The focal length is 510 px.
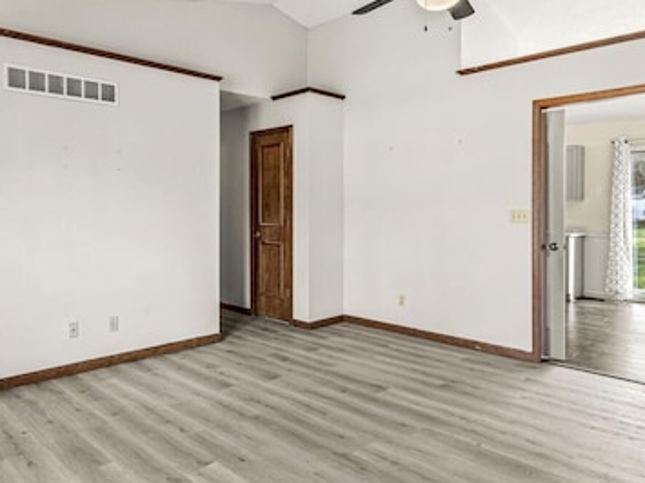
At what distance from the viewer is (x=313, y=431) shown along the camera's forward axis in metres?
3.18

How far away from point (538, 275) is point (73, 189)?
13.1 feet

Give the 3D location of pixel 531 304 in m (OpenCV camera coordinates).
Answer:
(1.83, 0.54, 4.58)

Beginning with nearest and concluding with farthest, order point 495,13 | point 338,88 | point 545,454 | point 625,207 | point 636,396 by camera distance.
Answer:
point 545,454
point 636,396
point 495,13
point 338,88
point 625,207

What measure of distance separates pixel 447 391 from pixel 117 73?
3.78 metres

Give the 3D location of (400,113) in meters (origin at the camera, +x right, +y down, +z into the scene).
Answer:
(0.83, -1.38, 5.48)

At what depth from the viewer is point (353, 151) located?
597 centimetres

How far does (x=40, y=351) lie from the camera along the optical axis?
4.04 m

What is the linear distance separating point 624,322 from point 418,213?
298 cm

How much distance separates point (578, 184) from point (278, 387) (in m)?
6.49

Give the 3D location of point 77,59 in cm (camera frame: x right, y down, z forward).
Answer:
(-203, -152, 415)

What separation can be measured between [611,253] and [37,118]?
25.2ft

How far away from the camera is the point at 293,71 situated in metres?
6.23

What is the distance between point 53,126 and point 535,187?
406cm

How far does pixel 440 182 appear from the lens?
17.0 ft

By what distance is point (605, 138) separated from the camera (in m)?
8.05

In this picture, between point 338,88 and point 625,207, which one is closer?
point 338,88

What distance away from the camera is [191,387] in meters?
3.92

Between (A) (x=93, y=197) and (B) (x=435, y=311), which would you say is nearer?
(A) (x=93, y=197)

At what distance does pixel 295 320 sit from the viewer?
5.84 metres

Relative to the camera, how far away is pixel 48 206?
4011 millimetres

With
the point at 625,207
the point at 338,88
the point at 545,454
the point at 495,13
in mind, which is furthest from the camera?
the point at 625,207

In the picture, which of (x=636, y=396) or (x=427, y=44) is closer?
(x=636, y=396)
